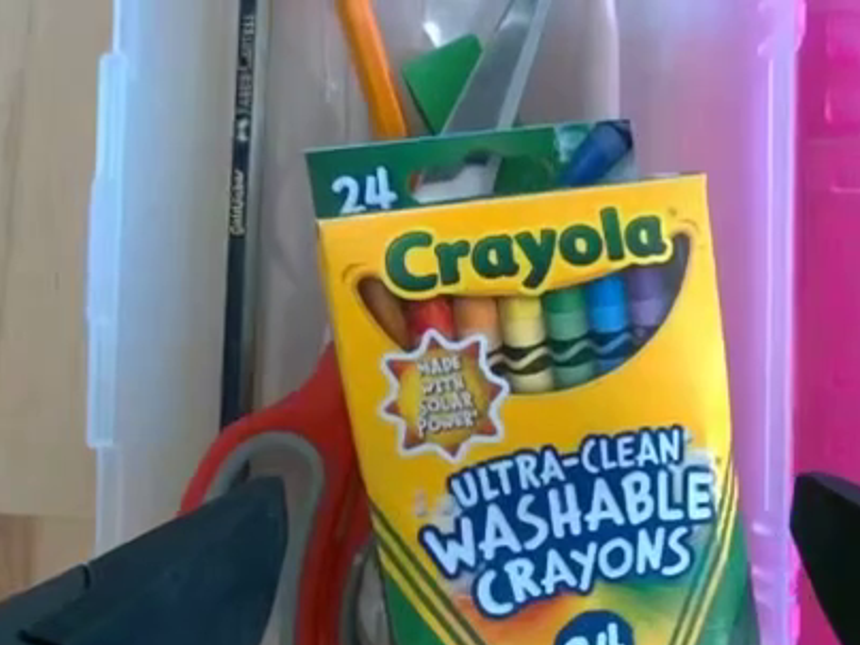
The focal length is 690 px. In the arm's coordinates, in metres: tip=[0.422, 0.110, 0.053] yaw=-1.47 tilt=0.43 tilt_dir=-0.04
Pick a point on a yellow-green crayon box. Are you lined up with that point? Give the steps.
Yellow-green crayon box: pixel (552, 486)
Spot straight below the gripper: (538, 497)
Offset right in the image: about 0.002 m
Offset up in the image: about 0.002 m
Image right, in the arm's axes = (cos(yaw), sin(yaw)) = (cos(-1.47), sin(-1.47)) = (0.101, -0.995)
Image up, in the arm's axes = (-sin(yaw), cos(yaw)) = (0.995, 0.101)
Move = offset right * image right + offset up * image up = 0.002 * (0.101, -0.995) + 0.002 * (0.995, 0.101) = (0.002, -0.002) m
Goal = tip + move = (0.422, 0.110) + (0.002, -0.002) = (0.424, 0.108) m
Distance to move = sqrt(0.002^2 + (-0.002)^2) = 0.003 m
Lined up (within 0.02 m)? 0.003 < 0.02, so yes
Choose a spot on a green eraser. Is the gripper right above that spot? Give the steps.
Green eraser: pixel (439, 71)
Spot straight below the gripper: (538, 497)
Offset right in the image: about -0.018 m
Offset up in the image: about 0.094 m
Image right, in the arm's axes = (cos(yaw), sin(yaw)) = (cos(-1.47), sin(-1.47)) = (0.101, -0.995)
Image up, in the arm's axes = (-sin(yaw), cos(yaw)) = (0.995, 0.101)
Move = offset right * image right + offset up * image up = -0.018 * (0.101, -0.995) + 0.094 * (0.995, 0.101) = (0.092, 0.027) m
Goal = tip + move = (0.422, 0.110) + (0.092, 0.027) = (0.514, 0.137) m
Distance to move = sqrt(0.092^2 + 0.027^2) = 0.096 m
Lined up (within 0.02 m)? 0.096 >= 0.02, so no
